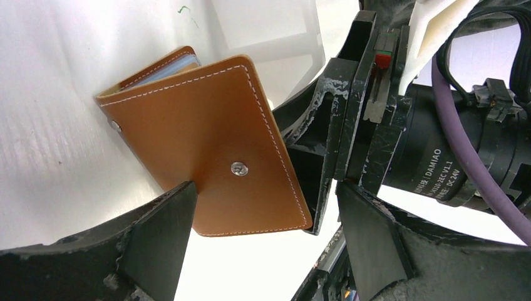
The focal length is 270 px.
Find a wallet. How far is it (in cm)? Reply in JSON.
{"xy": [190, 116], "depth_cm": 11.6}
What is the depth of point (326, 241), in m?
0.423
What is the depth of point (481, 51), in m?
0.531
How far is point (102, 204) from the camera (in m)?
0.138
